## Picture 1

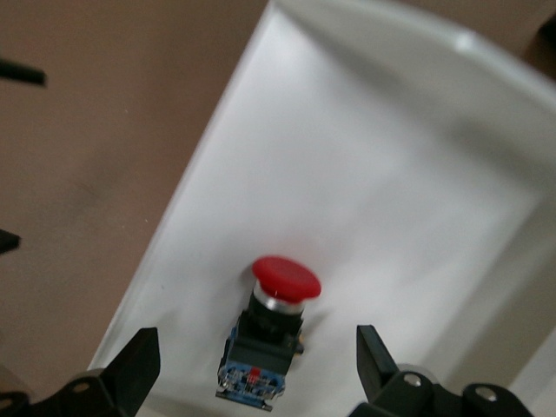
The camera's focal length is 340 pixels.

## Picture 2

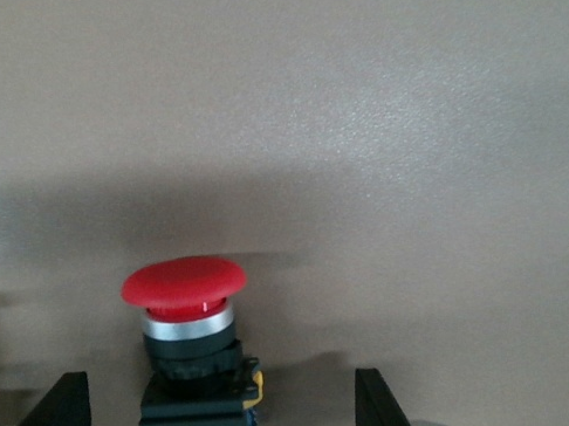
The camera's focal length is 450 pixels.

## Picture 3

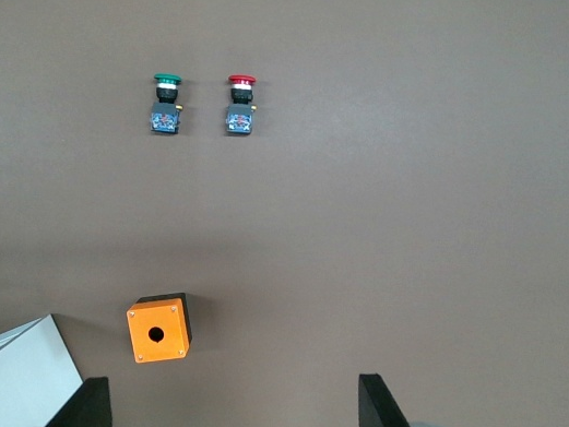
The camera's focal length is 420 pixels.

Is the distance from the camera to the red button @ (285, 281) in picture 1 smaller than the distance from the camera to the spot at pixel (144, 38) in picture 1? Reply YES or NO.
YES
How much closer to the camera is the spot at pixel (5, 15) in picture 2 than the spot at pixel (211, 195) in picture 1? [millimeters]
38 millimetres
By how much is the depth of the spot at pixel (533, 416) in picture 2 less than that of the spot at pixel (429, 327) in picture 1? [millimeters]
45 millimetres
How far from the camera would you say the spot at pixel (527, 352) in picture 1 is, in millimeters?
203 millimetres
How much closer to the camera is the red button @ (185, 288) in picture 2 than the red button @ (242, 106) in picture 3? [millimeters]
447 millimetres
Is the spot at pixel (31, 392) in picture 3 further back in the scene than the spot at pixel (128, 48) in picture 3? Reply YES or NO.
NO
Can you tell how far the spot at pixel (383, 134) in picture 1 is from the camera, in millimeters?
199 millimetres
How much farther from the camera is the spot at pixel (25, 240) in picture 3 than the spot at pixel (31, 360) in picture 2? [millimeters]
453 millimetres
